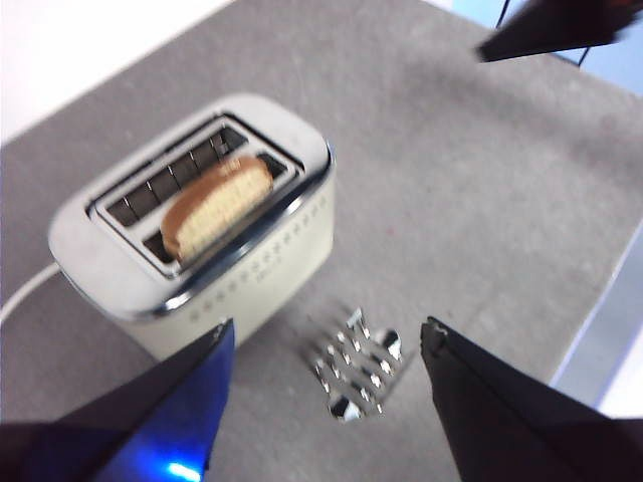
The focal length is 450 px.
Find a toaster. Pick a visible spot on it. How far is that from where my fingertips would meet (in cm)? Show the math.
Where the fingertips would meet: pixel (328, 333), depth ≈ 13.3 cm
Toaster: pixel (233, 273), depth ≈ 39.0 cm
Ahead = object depth - fingertip depth = 39.0 - 13.3 = 25.7 cm
Right of the fingertips ≈ -8.2 cm
Down from the fingertips ≈ 0.1 cm
Distance = √(ahead² + right² + down²) = √(25.7² + (-8.2)² + 0.1²) = 27.0 cm
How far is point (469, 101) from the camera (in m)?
0.731
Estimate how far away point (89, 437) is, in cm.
6.6
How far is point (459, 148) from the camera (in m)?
0.679
